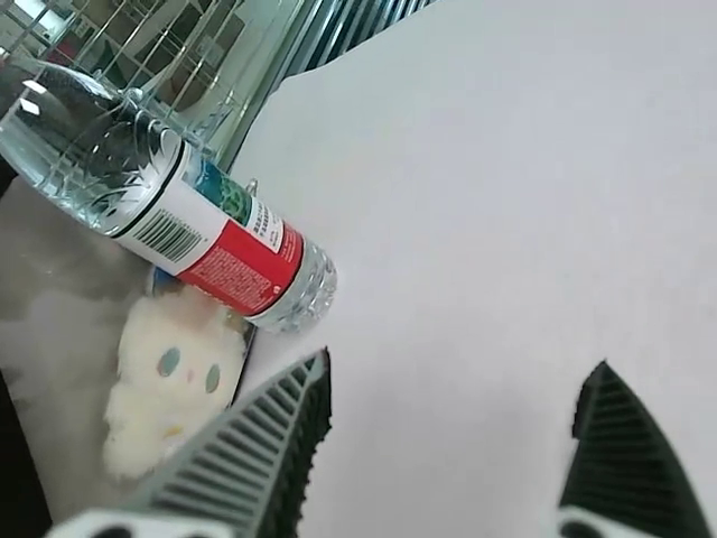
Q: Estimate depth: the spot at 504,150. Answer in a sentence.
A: The depth is 25.5 centimetres.
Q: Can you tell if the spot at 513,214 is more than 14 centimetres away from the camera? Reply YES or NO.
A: YES.
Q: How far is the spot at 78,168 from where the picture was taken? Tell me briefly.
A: Roughly 21.4 centimetres from the viewpoint.
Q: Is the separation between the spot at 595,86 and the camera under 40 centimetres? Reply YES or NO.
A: YES.
